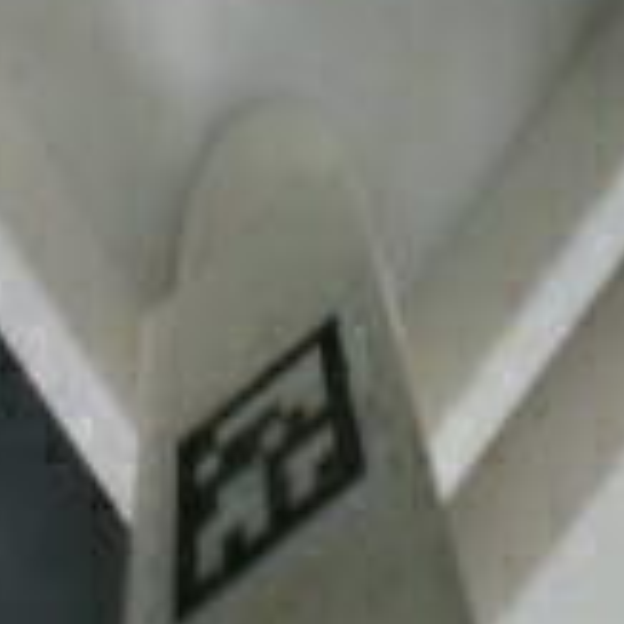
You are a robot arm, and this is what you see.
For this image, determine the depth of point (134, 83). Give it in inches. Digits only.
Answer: 5.7
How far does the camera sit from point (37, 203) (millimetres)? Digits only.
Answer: 132
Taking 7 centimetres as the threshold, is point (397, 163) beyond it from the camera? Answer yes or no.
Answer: yes
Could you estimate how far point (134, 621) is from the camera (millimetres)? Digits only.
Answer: 91
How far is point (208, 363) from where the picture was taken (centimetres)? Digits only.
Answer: 11.2
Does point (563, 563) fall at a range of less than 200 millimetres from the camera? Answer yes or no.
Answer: yes
